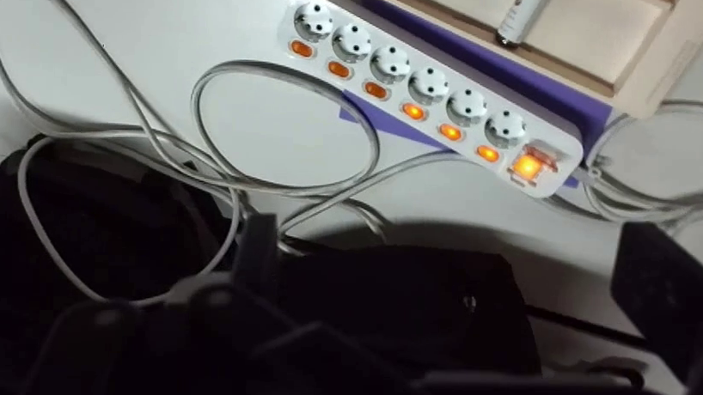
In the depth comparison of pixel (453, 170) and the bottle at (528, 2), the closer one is the bottle at (528, 2).
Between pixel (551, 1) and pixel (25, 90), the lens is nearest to pixel (551, 1).
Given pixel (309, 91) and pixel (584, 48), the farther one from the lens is pixel (309, 91).
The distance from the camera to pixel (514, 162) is 622 millimeters.
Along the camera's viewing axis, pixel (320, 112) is 691 millimeters out.
